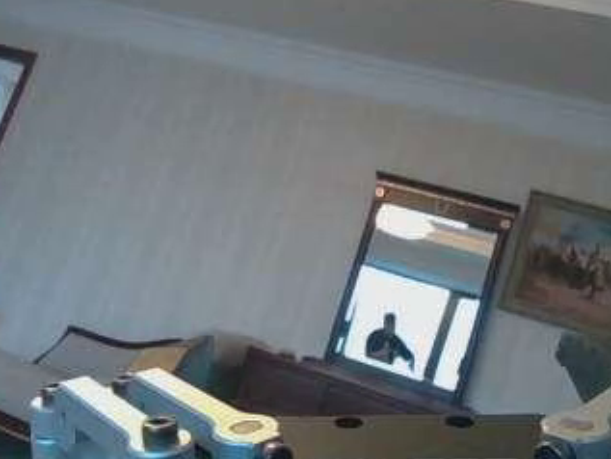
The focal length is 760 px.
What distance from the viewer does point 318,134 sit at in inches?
159.15

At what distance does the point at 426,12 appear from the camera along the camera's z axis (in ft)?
10.753

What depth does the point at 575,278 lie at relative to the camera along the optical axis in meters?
3.528

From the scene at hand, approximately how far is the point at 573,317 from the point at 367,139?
53.37 inches

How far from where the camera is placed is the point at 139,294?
4.146 meters

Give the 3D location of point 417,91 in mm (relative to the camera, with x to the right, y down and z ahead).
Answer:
(588, -725, 3933)

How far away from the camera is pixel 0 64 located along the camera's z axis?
475.6 centimetres

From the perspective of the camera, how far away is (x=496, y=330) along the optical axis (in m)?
3.585

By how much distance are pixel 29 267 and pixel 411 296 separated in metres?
2.164

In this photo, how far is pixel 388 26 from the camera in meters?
3.542

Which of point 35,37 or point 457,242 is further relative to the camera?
point 35,37

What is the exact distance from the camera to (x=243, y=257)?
4021 mm

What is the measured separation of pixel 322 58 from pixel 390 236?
107.6 centimetres

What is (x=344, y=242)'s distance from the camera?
388.4 centimetres

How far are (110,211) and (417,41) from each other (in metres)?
1.940

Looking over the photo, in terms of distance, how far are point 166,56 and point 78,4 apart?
748 millimetres

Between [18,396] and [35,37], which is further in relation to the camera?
[35,37]

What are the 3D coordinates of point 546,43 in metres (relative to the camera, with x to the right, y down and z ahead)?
(1.044, -0.806, 3.191)

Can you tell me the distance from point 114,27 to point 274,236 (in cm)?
168.0

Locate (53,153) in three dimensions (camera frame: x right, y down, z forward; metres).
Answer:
(-1.469, -0.449, 4.490)
